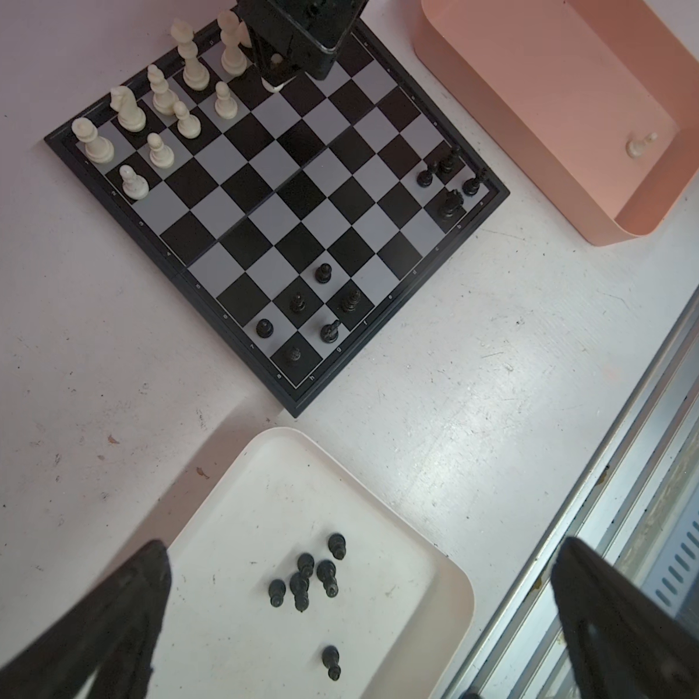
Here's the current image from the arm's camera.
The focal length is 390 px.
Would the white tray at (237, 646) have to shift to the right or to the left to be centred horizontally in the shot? Right
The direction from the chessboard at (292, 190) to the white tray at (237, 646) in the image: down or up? Down
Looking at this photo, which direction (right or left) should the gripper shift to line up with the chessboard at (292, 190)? Left
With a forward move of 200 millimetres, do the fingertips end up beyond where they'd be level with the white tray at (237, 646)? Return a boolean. True
